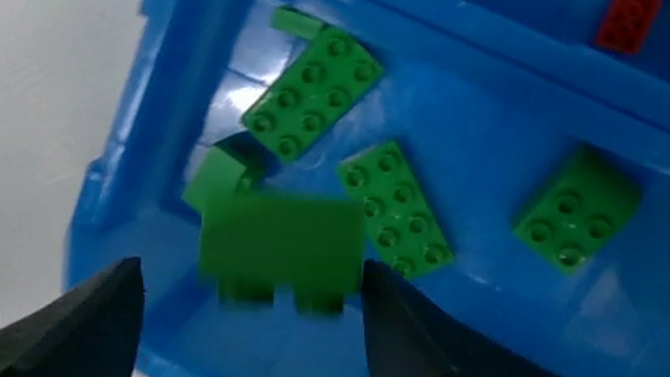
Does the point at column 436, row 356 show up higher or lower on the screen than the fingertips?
In the picture, the point at column 436, row 356 appears lower than the fingertips.
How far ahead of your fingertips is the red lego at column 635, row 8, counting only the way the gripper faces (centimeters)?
It's 14.1 cm.
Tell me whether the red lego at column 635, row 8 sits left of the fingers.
no
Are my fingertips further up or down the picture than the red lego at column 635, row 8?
The fingertips are further down in the picture.
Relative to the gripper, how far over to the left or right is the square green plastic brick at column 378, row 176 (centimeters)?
Around 5.3 cm to the right.
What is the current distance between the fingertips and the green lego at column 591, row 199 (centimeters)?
Looks like 18.1 cm.
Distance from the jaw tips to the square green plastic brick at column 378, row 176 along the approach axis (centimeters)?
11.6 cm in the pointing direction.
